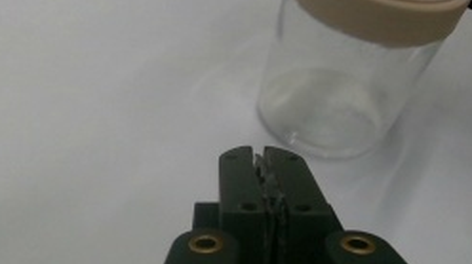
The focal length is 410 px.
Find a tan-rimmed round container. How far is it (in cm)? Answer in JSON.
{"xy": [368, 16], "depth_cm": 15.9}
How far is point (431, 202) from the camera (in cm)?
22.5
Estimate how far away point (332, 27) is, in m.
0.169
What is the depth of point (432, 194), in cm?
22.8
